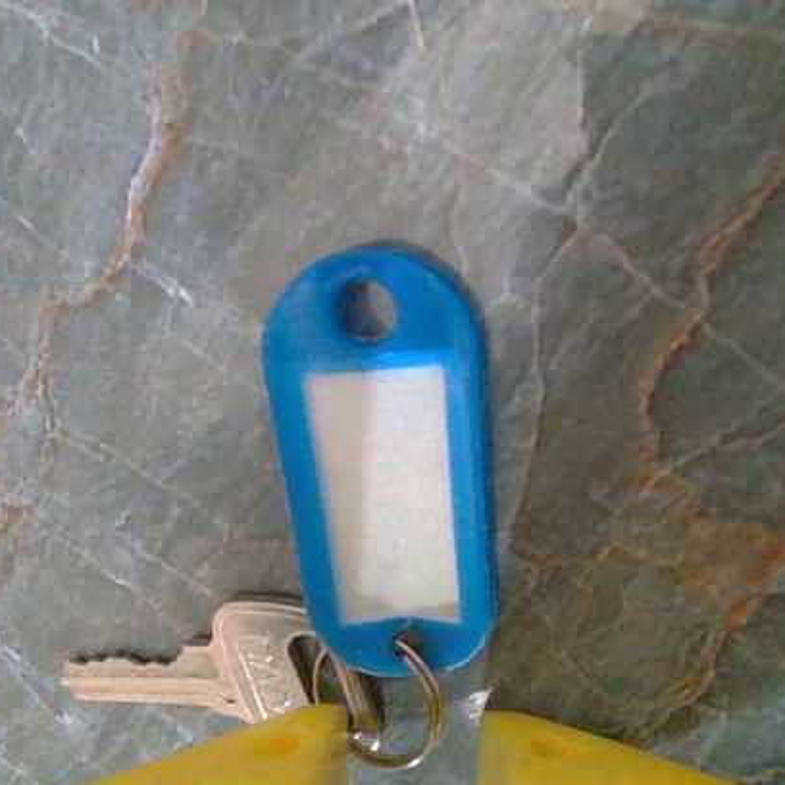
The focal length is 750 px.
### When adding a border on one side to centre the small silver key at pixel (x=177, y=674), which side is left without a border, left or right?
Right

### To centre the small silver key at pixel (x=177, y=674) by extending the frame, which side should I extend, right or left?
Left

### If the image is covered over from the bottom upward, is the blue tag at pixel (x=379, y=462) hidden before the small silver key at pixel (x=177, y=674)?
No

